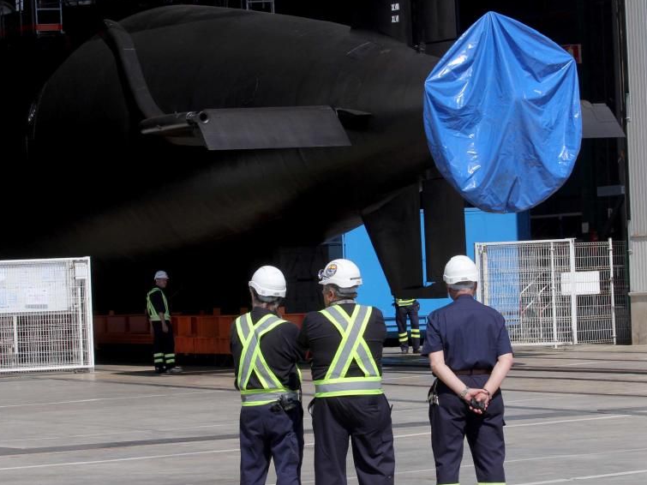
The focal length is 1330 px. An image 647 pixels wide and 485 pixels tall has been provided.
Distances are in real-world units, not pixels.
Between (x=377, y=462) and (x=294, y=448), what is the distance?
2.26 feet

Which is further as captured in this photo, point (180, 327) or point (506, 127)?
point (180, 327)

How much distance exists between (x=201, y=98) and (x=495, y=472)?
1539cm

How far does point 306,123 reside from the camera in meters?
20.6

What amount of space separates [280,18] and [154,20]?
3.16 m

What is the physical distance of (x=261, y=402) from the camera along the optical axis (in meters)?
9.35

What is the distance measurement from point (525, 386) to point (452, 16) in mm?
6218

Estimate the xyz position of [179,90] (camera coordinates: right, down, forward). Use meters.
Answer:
(-2.62, -2.77, 24.21)

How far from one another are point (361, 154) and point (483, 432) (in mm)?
12288

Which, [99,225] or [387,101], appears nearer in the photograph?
[387,101]

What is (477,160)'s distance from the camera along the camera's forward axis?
1956 centimetres

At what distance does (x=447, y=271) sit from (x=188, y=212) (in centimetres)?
1501

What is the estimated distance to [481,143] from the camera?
19.6m

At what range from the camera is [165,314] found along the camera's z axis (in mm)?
25049

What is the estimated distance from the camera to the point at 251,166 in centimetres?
2295

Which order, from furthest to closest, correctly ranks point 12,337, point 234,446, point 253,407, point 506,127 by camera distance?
1. point 12,337
2. point 506,127
3. point 234,446
4. point 253,407

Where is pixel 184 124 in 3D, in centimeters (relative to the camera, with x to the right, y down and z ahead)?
(-211, -179, 2024)

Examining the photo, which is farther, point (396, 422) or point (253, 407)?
point (396, 422)

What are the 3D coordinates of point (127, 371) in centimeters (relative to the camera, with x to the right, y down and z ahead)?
(-392, 258, 2656)

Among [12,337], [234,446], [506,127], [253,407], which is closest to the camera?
[253,407]

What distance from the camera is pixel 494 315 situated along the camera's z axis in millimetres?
9611

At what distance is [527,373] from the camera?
75.6ft

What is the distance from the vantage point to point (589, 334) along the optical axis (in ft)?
98.8
